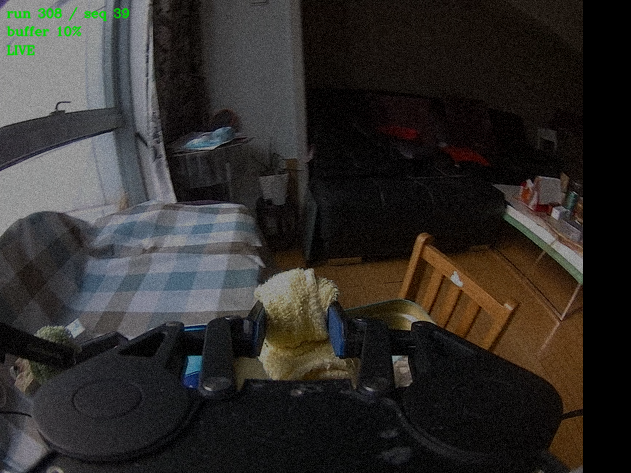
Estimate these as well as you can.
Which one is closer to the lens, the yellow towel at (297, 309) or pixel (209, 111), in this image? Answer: The yellow towel at (297, 309)
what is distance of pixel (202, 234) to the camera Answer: 0.697 m
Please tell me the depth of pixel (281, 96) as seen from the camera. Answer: 1.175 m
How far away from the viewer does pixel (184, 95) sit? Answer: 1.074 m
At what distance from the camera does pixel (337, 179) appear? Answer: 1.179 m
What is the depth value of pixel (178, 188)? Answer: 1.047 m
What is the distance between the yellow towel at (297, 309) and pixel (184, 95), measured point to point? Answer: 1.308 m
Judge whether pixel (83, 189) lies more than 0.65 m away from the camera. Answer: Yes
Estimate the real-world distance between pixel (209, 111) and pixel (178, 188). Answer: 0.455 m
